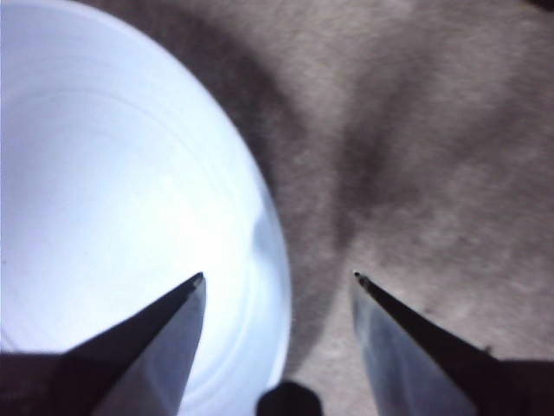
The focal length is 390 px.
Q1. The plate @ (113, 217) is how far from the camera? Tell me briefly.
A1. About 17cm from the camera.

Q2. how much sideways and how much vertical for the gripper to target the plate @ (113, 217)
Answer in a sentence.
A2. 7cm left and 1cm up should do it.

